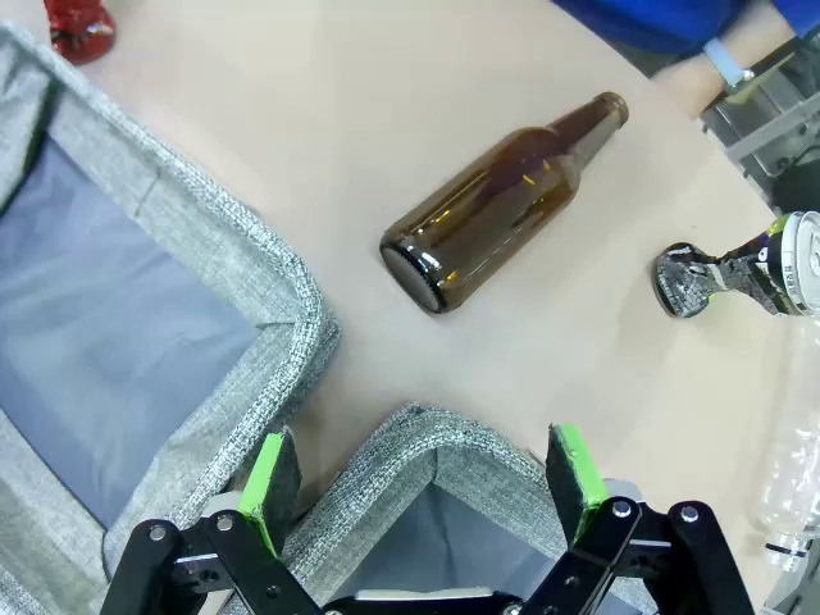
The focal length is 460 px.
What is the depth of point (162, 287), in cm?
23.8
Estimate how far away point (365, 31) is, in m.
0.290
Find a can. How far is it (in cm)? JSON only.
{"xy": [775, 268], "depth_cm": 18.7}
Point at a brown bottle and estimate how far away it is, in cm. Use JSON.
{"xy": [463, 233], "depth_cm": 22.5}
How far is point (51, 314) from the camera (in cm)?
22.7
